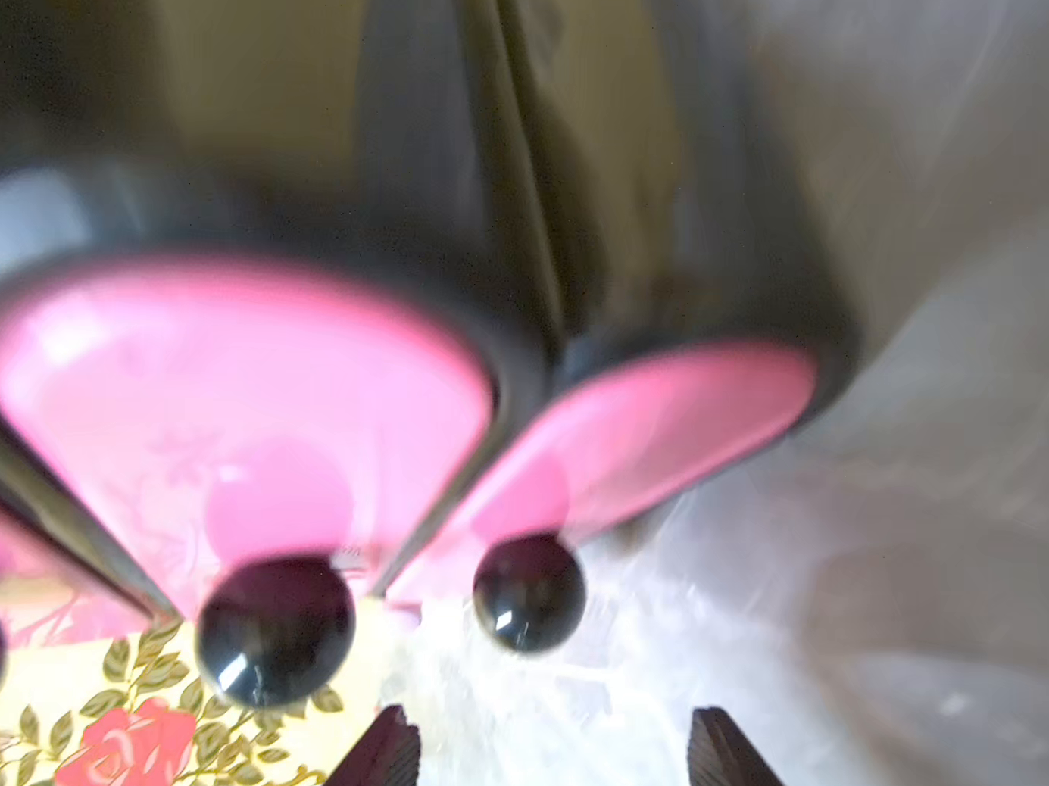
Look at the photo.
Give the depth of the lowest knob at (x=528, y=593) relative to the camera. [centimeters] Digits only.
12.9

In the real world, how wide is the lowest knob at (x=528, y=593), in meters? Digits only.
0.030

